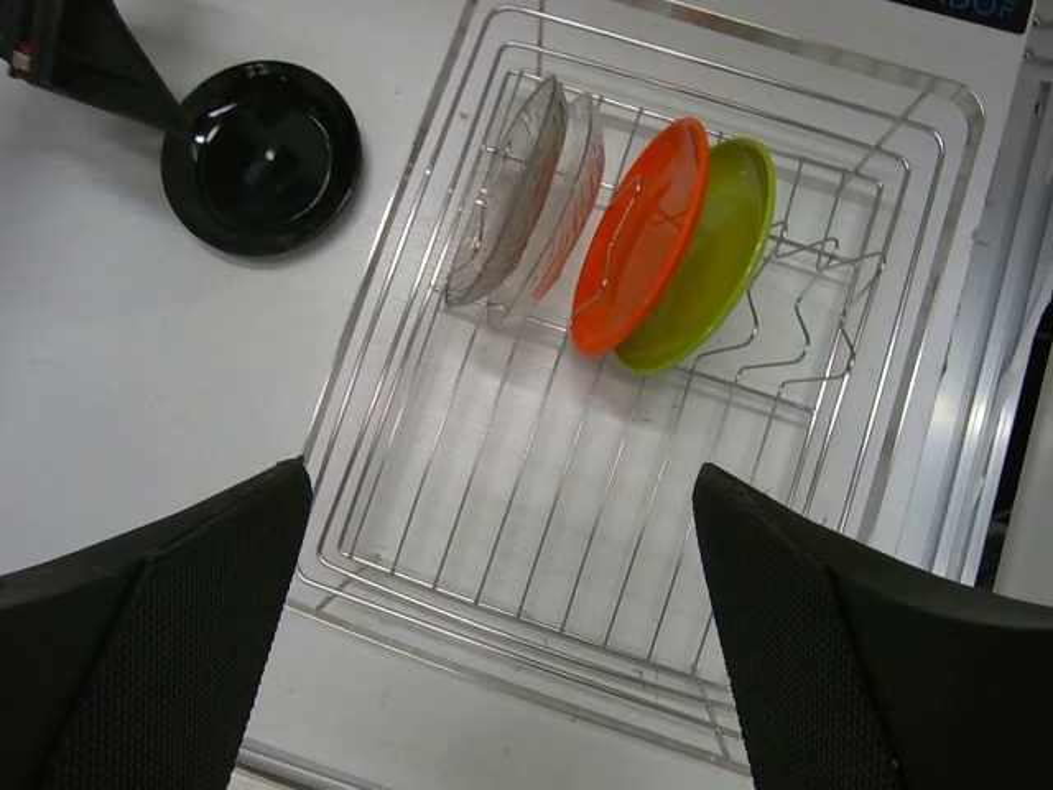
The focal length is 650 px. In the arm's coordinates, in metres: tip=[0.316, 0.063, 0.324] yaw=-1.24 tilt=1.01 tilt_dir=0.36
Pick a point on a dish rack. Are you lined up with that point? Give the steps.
Dish rack: pixel (502, 527)
Spot straight below the gripper: (534, 481)
Error right in the image ≈ -0.023 m
Error up in the image ≈ -0.032 m
Image right, in the arm's axes = (cos(yaw), sin(yaw)) = (cos(-1.24), sin(-1.24)) = (0.325, -0.946)
Image up, in the arm's axes = (-sin(yaw), cos(yaw)) = (0.946, 0.325)
Move = error right * image right + error up * image up = -0.023 * (0.325, -0.946) + (-0.032) * (0.946, 0.325) = (-0.038, 0.011) m
Target = tip + move = (0.316, 0.063) + (-0.038, 0.011) = (0.278, 0.074) m
Length of the move = sqrt((-0.038)^2 + 0.011^2) = 0.040 m
Lined up (within 0.02 m)? 0.040 >= 0.02, so no
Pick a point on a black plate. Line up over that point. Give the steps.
Black plate: pixel (260, 176)
Spot straight below the gripper: (534, 481)
Error right in the image ≈ -0.209 m
Error up in the image ≈ 0.224 m
Image right, in the arm's axes = (cos(yaw), sin(yaw)) = (cos(-1.24), sin(-1.24)) = (0.325, -0.946)
Image up, in the arm's axes = (-sin(yaw), cos(yaw)) = (0.946, 0.325)
Move = error right * image right + error up * image up = -0.209 * (0.325, -0.946) + 0.224 * (0.946, 0.325) = (0.144, 0.271) m
Target = tip + move = (0.316, 0.063) + (0.144, 0.271) = (0.460, 0.334) m
Length of the move = sqrt(0.144^2 + 0.271^2) = 0.307 m
Lined up already (within 0.02 m)? 0.307 >= 0.02, so no
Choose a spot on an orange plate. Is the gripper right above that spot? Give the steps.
Orange plate: pixel (645, 231)
Spot straight below the gripper: (534, 481)
Error right in the image ≈ 0.068 m
Error up in the image ≈ 0.152 m
Image right, in the arm's axes = (cos(yaw), sin(yaw)) = (cos(-1.24), sin(-1.24)) = (0.325, -0.946)
Image up, in the arm's axes = (-sin(yaw), cos(yaw)) = (0.946, 0.325)
Move = error right * image right + error up * image up = 0.068 * (0.325, -0.946) + 0.152 * (0.946, 0.325) = (0.166, -0.015) m
Target = tip + move = (0.316, 0.063) + (0.166, -0.015) = (0.482, 0.048) m
Length of the move = sqrt(0.166^2 + (-0.015)^2) = 0.167 m
Lined up (within 0.02 m)? 0.167 >= 0.02, so no
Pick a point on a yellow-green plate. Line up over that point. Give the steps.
Yellow-green plate: pixel (729, 242)
Spot straight below the gripper: (534, 481)
Error right in the image ≈ 0.108 m
Error up in the image ≈ 0.130 m
Image right, in the arm's axes = (cos(yaw), sin(yaw)) = (cos(-1.24), sin(-1.24)) = (0.325, -0.946)
Image up, in the arm's axes = (-sin(yaw), cos(yaw)) = (0.946, 0.325)
Move = error right * image right + error up * image up = 0.108 * (0.325, -0.946) + 0.130 * (0.946, 0.325) = (0.158, -0.060) m
Target = tip + move = (0.316, 0.063) + (0.158, -0.060) = (0.474, 0.003) m
Length of the move = sqrt(0.158^2 + (-0.060)^2) = 0.169 m
Lined up already (within 0.02 m)? 0.169 >= 0.02, so no
